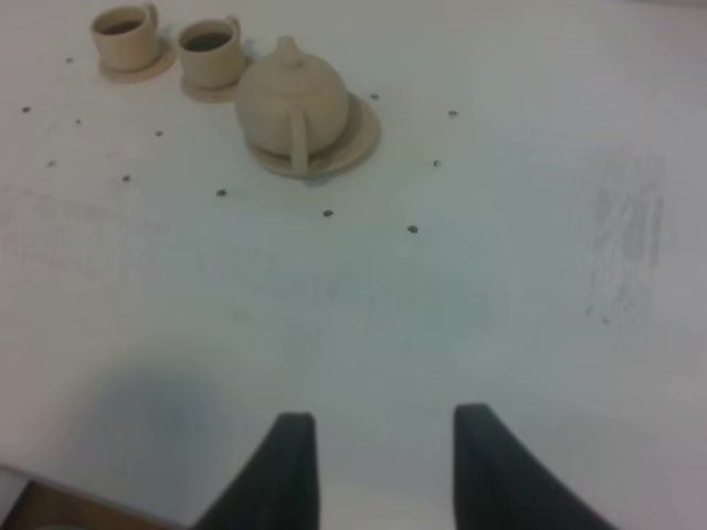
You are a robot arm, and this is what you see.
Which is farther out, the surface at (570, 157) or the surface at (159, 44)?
The surface at (159, 44).
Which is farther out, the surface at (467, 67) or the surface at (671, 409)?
The surface at (467, 67).
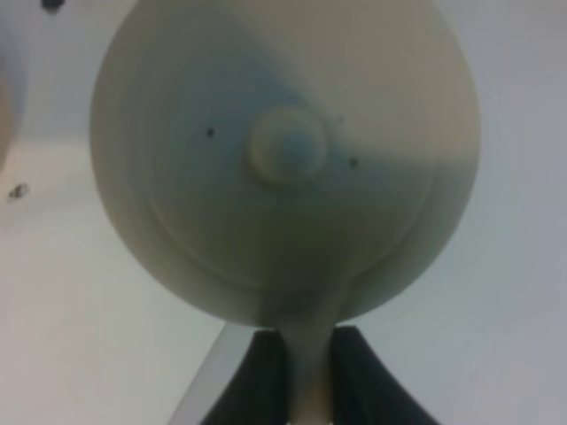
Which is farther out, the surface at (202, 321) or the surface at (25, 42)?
The surface at (202, 321).
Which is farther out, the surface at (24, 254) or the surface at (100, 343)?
The surface at (100, 343).
